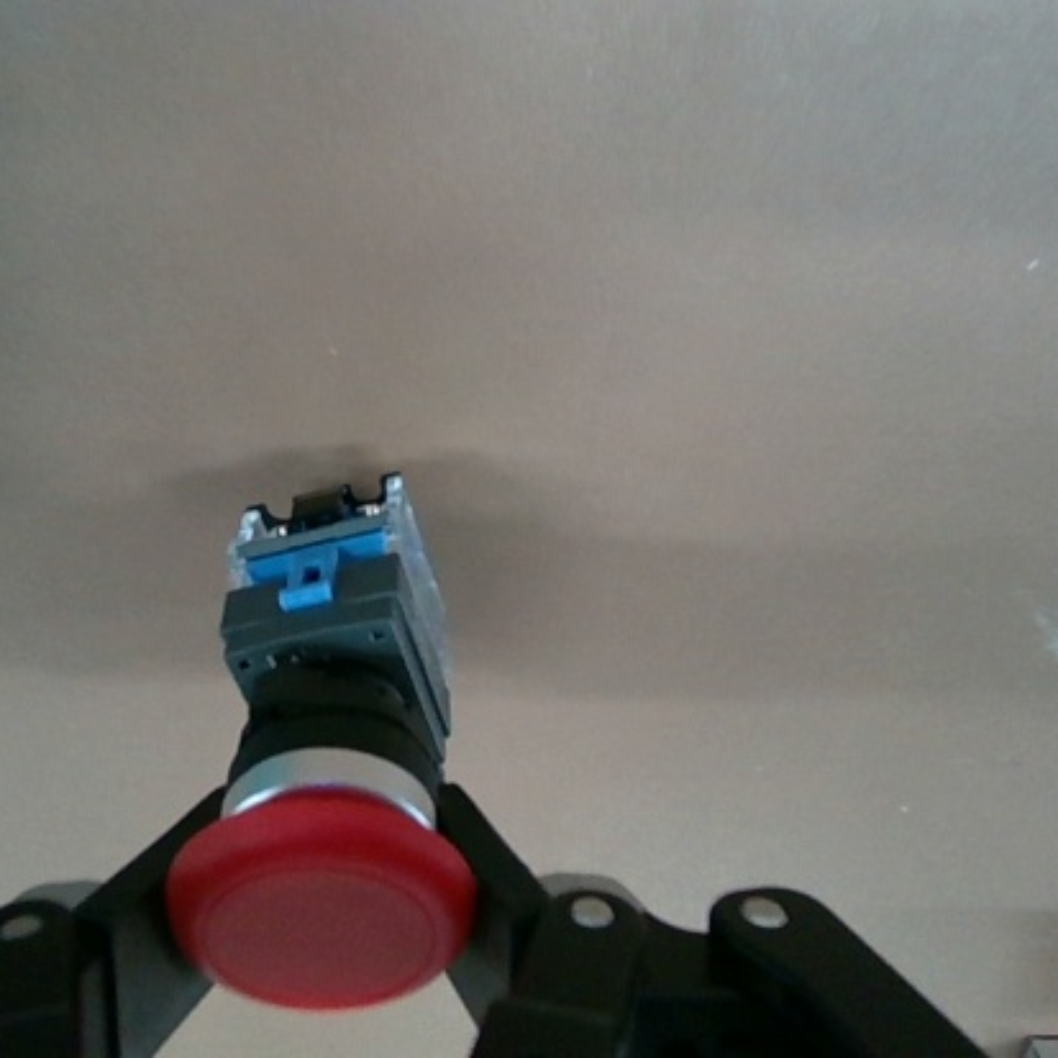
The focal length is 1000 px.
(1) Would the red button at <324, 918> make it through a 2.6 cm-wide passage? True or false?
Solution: false
